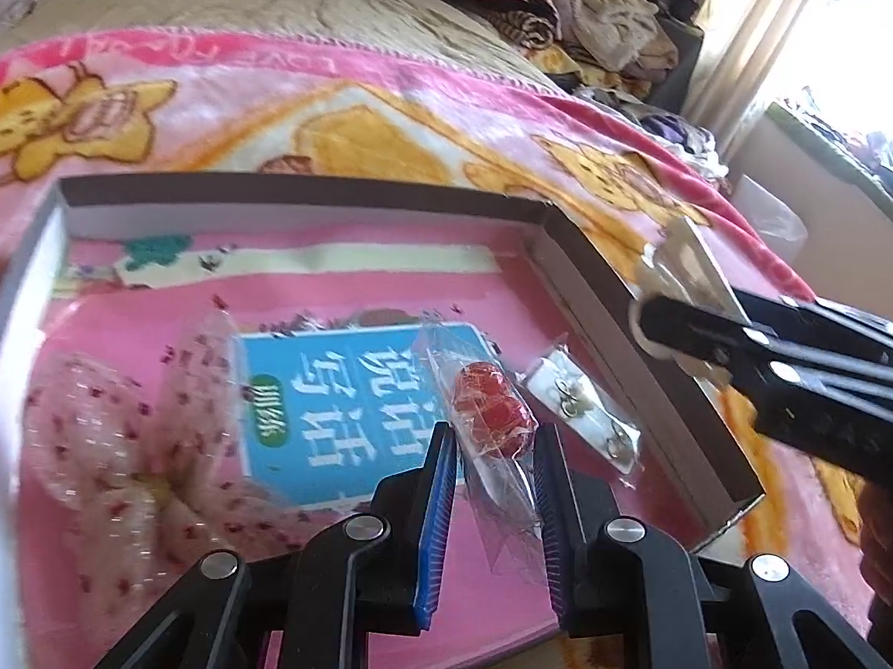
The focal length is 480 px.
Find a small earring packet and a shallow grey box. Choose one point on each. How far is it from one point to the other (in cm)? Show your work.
Small earring packet: at (590, 413), depth ≈ 21.3 cm
Shallow grey box: at (308, 194), depth ≈ 23.3 cm
Difference in the image plane ≈ 17.9 cm
Depth difference = 23.3 - 21.3 = 2.0 cm
Total distance = √(difference in the image plane² + depth difference²) = √(17.9² + 2.0²) = 18.0 cm
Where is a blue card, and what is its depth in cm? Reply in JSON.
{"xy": [331, 405], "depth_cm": 17.8}
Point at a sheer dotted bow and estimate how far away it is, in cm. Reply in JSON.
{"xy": [107, 444], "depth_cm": 10.5}
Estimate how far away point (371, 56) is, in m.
0.544
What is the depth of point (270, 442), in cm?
15.6
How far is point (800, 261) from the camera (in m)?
1.461
